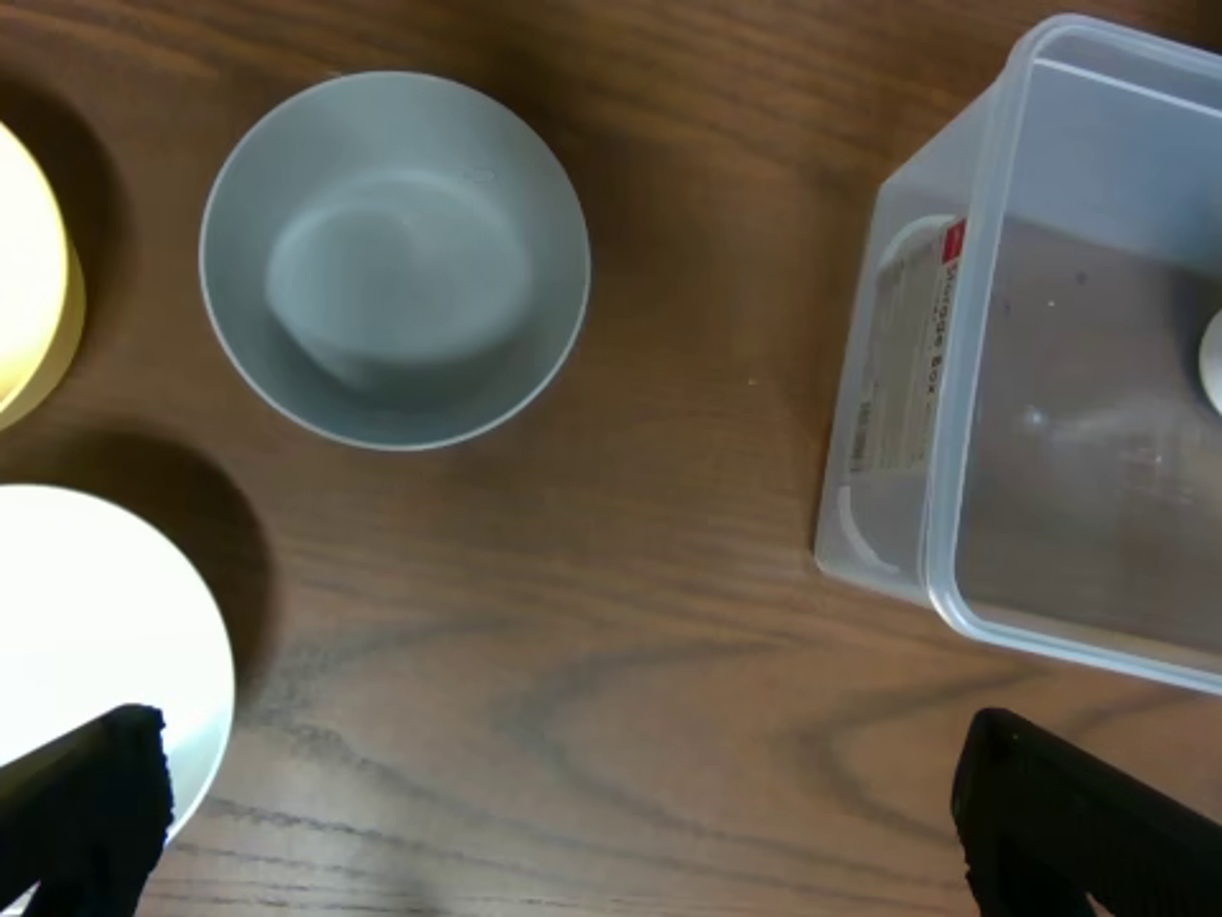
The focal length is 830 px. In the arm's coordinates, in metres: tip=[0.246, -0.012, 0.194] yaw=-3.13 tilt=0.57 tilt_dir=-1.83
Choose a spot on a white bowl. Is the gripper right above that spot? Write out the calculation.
White bowl: pixel (11, 615)
Spot straight below the gripper: (450, 603)
Offset right in the image ≈ -0.145 m
Offset up in the image ≈ -0.003 m
Image right, in the arm's axes = (cos(yaw), sin(yaw)) = (cos(-3.13), sin(-3.13)) = (-1.000, -0.012)
Image up, in the arm's axes = (-sin(yaw), cos(yaw)) = (0.012, -1.000)
Move = offset right × image right + offset up × image up = -0.145 × (-1.000, -0.012) + (-0.003) × (0.012, -1.000) = (0.145, 0.005) m
Goal = tip + move = (0.246, -0.012) + (0.145, 0.005) = (0.391, -0.007) m
Distance to move = √(0.145² + 0.005²) = 0.145 m
Lined up (within 0.02 m)? 0.145 ≥ 0.02, so no
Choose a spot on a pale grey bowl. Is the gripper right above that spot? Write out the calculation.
Pale grey bowl: pixel (395, 238)
Spot straight below the gripper: (450, 603)
Offset right in the image ≈ -0.023 m
Offset up in the image ≈ 0.131 m
Image right, in the arm's axes = (cos(yaw), sin(yaw)) = (cos(-3.13), sin(-3.13)) = (-1.000, -0.012)
Image up, in the arm's axes = (-sin(yaw), cos(yaw)) = (0.012, -1.000)
Move = offset right × image right + offset up × image up = -0.023 × (-1.000, -0.012) + 0.131 × (0.012, -1.000) = (0.025, -0.131) m
Goal = tip + move = (0.246, -0.012) + (0.025, -0.131) = (0.271, -0.143) m
Distance to move = √(0.025² + (-0.131)²) = 0.133 m
Lined up (within 0.02 m)? 0.133 ≥ 0.02, so no
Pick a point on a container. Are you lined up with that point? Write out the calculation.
Container: pixel (1118, 536)
Spot straight below the gripper: (450, 603)
Offset right in the image ≈ 0.273 m
Offset up in the image ≈ 0.026 m
Image right, in the arm's axes = (cos(yaw), sin(yaw)) = (cos(-3.13), sin(-3.13)) = (-1.000, -0.012)
Image up, in the arm's axes = (-sin(yaw), cos(yaw)) = (0.012, -1.000)
Move = offset right × image right + offset up × image up = 0.273 × (-1.000, -0.012) + 0.026 × (0.012, -1.000) = (-0.273, -0.029) m
Goal = tip + move = (0.246, -0.012) + (-0.273, -0.029) = (-0.027, -0.041) m
Distance to move = √((-0.273)² + (-0.029)²) = 0.275 m
Lined up (within 0.02 m)? 0.275 ≥ 0.02, so no
